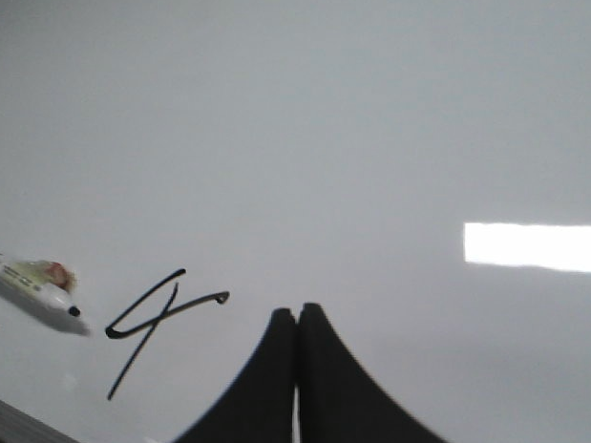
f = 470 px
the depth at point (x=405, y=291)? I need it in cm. About 23.8 cm.
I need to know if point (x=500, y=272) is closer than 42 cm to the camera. Yes.
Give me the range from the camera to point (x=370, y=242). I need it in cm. The camera is 25.9 cm from point (x=370, y=242).
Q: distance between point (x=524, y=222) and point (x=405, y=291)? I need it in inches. approx 2.7 in
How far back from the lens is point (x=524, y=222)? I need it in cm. The depth is 23.1 cm.
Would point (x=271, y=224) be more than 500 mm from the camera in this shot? No.
